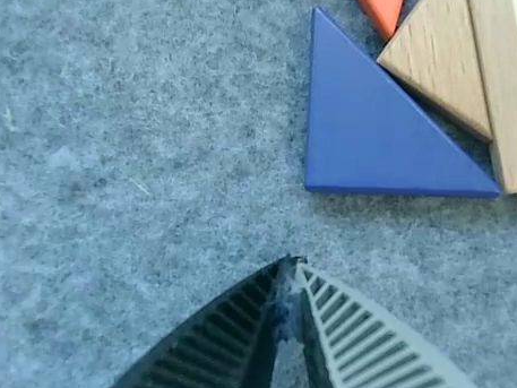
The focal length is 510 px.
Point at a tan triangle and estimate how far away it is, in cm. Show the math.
Pixel: (431, 55)
Edges: (379, 62), (474, 45)
Apparent size = sqrt((474 - 379)**2 + (62 - 45)**2) = 97 px
Physical size ~ 2.2 cm
Distance = focal length * physical size / apparent size = 510 * 2.2 / 97 = 11.6 cm
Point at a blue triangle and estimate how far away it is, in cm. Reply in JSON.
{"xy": [373, 144], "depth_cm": 12.0}
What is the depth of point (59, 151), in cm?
13.8
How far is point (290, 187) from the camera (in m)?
0.131
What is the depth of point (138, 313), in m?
0.134
